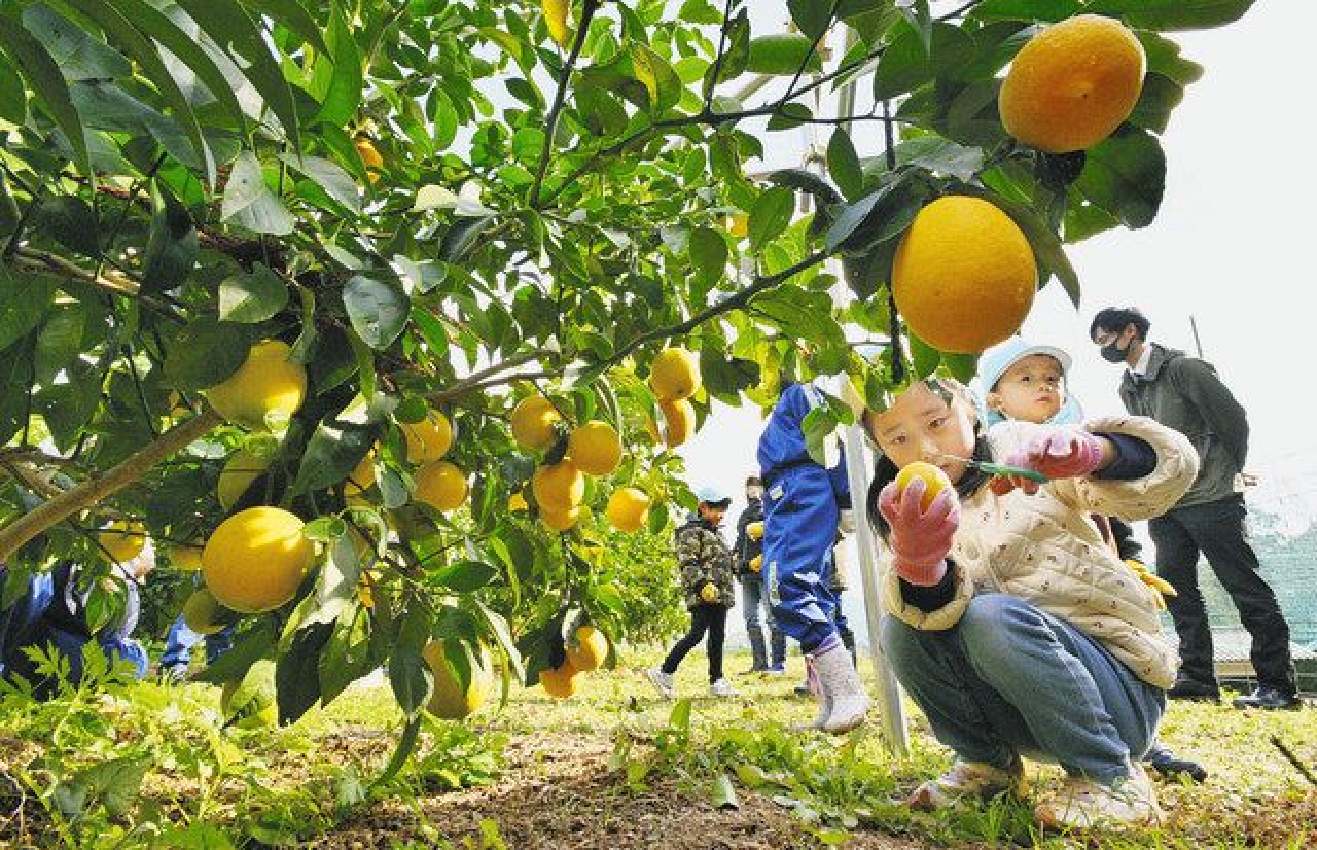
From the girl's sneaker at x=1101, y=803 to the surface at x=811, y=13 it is 38.8 inches.
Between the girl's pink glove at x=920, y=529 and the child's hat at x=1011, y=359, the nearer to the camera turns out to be the girl's pink glove.
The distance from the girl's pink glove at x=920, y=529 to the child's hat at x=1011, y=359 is 21.3 inches.
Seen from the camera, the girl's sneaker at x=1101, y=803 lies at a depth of 46.8 inches.
